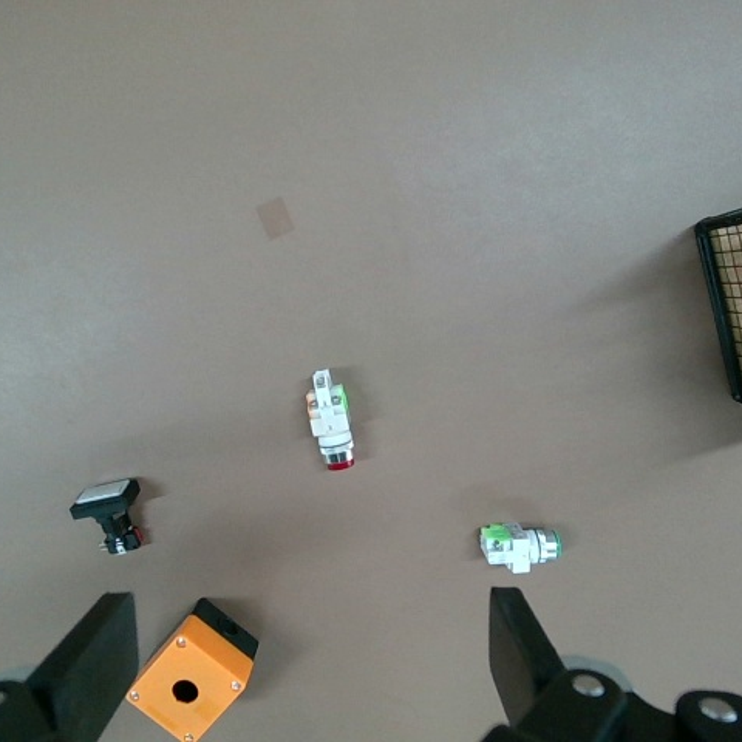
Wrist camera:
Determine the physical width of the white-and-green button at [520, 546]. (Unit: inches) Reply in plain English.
Around 1.6 inches across.
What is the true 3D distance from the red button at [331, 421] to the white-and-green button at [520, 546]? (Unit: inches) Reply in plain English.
Around 7.5 inches, point to point.
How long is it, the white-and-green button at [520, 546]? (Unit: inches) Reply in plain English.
It's about 2.7 inches long.
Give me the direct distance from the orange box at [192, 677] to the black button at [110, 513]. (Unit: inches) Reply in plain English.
They're about 6.0 inches apart.
